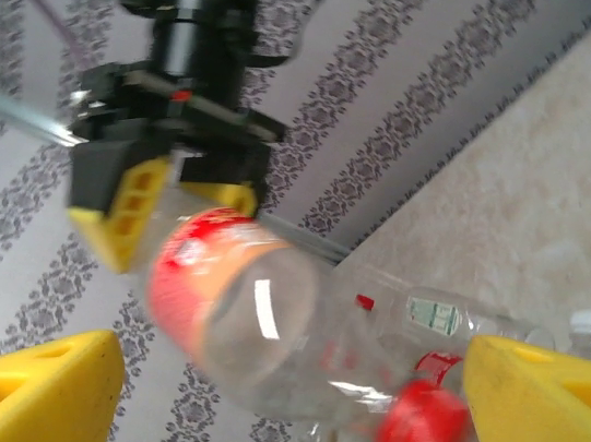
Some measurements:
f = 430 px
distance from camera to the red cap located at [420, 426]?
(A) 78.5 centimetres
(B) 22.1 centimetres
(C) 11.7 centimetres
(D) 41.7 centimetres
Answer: C
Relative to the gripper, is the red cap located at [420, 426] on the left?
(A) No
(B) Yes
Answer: A
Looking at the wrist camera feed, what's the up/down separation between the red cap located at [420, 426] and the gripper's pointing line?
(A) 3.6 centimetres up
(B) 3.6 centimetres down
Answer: B
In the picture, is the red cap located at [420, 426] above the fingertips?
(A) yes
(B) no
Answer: B
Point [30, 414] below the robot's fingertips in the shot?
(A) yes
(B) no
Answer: A
